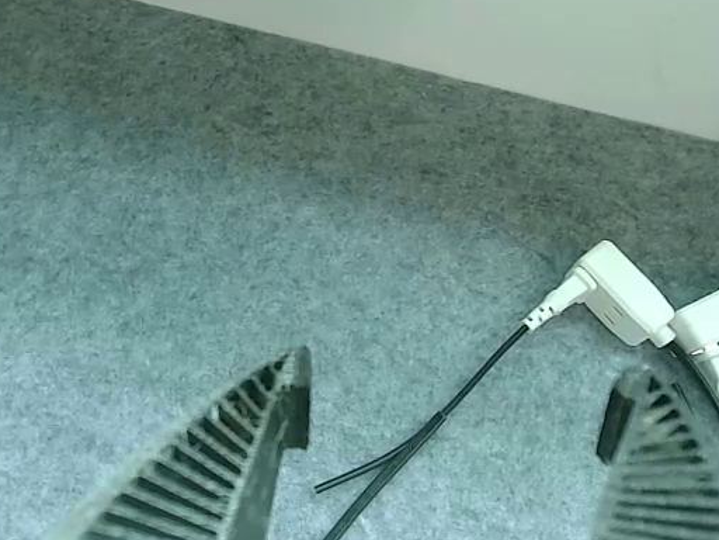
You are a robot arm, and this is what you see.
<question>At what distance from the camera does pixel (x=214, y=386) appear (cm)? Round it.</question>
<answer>Around 32cm.</answer>
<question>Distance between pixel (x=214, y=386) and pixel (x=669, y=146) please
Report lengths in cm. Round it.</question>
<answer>Around 29cm, point to point.</answer>
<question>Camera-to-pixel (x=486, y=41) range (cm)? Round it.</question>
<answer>It's about 36cm away.</answer>
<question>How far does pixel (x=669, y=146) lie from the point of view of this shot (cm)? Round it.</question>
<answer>Depth: 37cm.</answer>
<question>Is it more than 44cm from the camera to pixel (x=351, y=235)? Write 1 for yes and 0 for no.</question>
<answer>0</answer>
